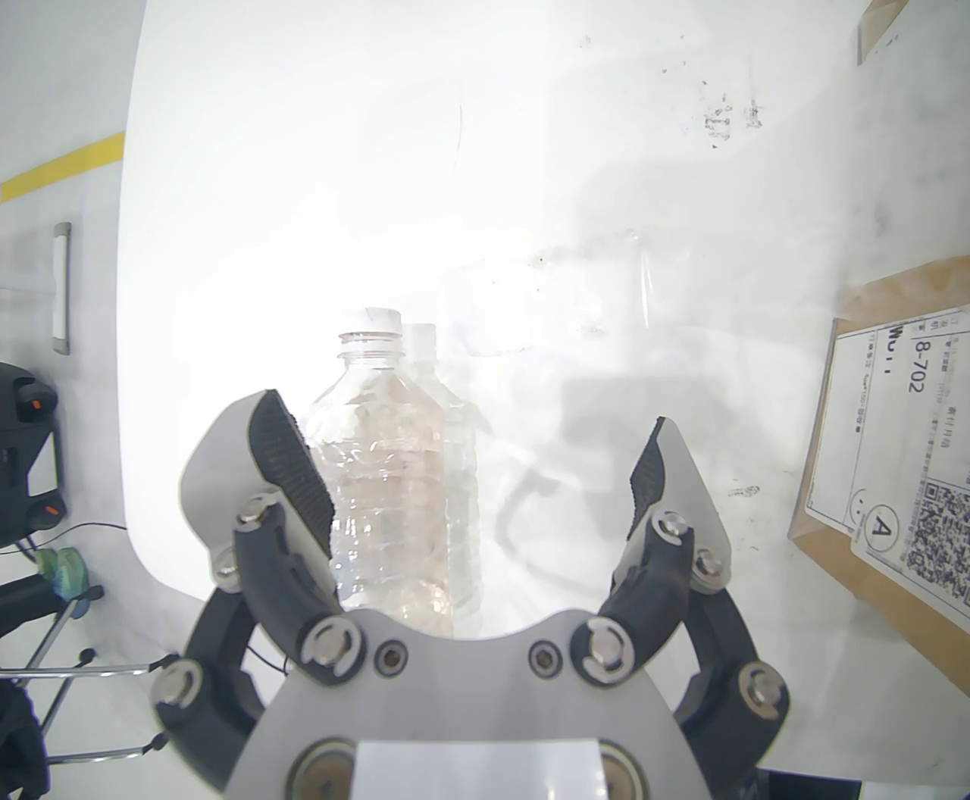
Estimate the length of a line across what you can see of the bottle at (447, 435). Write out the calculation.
Physical size ~ 16.3 cm
Endpoints: (427, 324), (480, 606)
Apparent size = sqrt((480 - 427)**2 + (606 - 324)**2) = 287 px
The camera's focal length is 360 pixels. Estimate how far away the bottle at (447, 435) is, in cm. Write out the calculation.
Distance = focal length * physical size / apparent size = 360 * 16.3 / 287 = 20.4 cm
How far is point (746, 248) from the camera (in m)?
0.153
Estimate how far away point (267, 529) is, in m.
0.073
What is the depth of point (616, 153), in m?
0.163
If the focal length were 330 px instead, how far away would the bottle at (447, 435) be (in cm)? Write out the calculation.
Distance = focal length * physical size / apparent size = 330 * 16.3 / 287 = 18.7 cm
